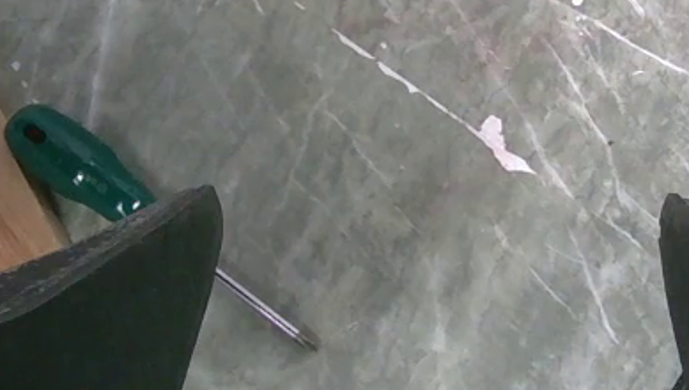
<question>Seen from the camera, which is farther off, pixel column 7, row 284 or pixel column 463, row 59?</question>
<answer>pixel column 463, row 59</answer>
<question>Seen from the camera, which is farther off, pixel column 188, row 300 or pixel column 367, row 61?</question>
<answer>pixel column 367, row 61</answer>
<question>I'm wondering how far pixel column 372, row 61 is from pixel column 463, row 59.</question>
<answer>0.042m</answer>
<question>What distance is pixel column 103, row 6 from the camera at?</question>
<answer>0.374m</answer>
